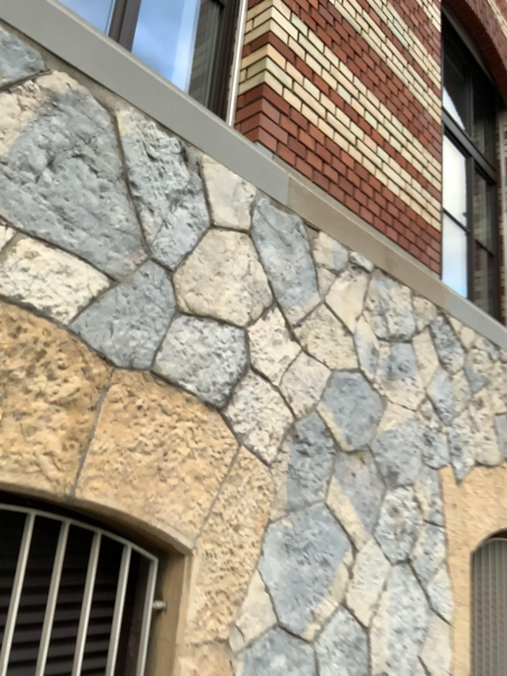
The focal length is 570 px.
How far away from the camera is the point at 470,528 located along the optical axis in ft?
10.8

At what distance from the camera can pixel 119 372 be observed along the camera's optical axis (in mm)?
1637

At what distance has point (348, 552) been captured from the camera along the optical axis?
233 cm

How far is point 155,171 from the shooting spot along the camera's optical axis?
182 centimetres

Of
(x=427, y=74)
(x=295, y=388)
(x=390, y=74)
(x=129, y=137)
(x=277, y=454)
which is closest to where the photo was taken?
(x=129, y=137)

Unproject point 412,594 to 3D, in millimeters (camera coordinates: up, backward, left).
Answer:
(-1218, -2627, -738)

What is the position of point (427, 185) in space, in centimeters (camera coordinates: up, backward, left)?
(95, -368, -114)

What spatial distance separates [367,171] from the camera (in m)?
3.08

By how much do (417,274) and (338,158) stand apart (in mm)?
764

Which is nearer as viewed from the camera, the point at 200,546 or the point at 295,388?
the point at 200,546

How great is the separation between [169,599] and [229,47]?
231 centimetres

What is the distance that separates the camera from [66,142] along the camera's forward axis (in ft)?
5.28

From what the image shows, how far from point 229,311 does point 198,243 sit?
0.27 m

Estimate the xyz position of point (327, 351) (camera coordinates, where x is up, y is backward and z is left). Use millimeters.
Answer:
(-87, -2418, -319)

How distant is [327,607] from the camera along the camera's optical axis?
2.10 meters

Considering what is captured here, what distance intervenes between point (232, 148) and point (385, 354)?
1.25 metres

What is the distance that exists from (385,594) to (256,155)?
194cm

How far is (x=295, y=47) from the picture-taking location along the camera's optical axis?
274 centimetres

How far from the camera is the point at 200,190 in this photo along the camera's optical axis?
1.97 m

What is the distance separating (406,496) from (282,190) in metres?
1.53

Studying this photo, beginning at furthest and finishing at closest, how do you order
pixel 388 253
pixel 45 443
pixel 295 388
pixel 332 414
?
1. pixel 388 253
2. pixel 332 414
3. pixel 295 388
4. pixel 45 443

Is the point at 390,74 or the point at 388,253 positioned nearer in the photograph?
the point at 388,253

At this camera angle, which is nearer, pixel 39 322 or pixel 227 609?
pixel 39 322
